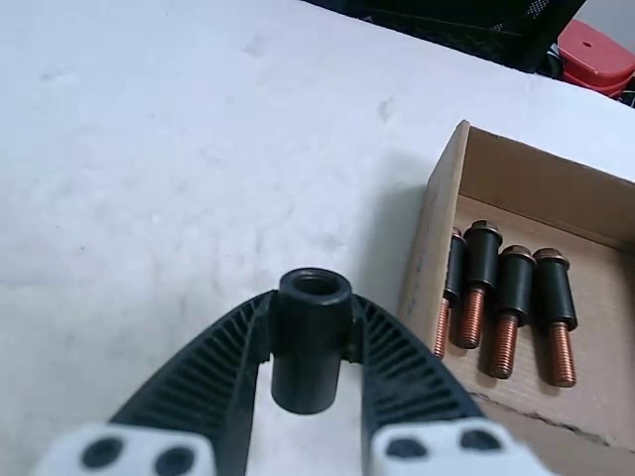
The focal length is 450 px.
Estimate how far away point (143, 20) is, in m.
0.347
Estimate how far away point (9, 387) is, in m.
0.169
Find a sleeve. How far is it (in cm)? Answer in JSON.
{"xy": [310, 342], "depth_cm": 12.3}
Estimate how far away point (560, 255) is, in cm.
24.5
